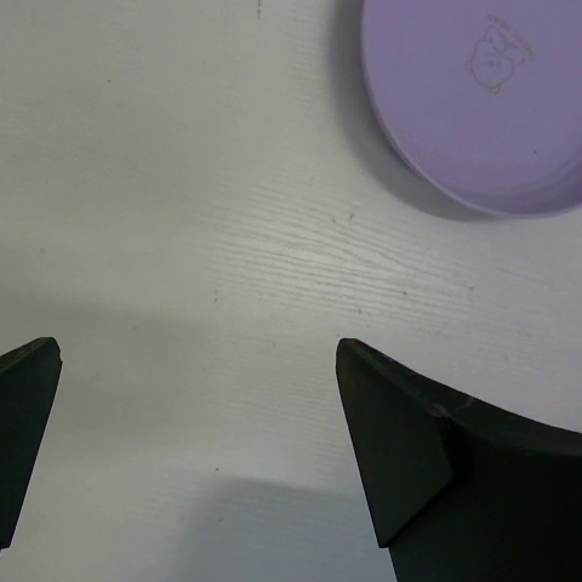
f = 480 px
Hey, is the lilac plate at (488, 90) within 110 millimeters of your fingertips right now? no
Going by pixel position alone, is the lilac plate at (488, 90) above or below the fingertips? above
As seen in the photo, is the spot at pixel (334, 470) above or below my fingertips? below
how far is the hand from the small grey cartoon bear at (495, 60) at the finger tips approximately 27.1 centimeters
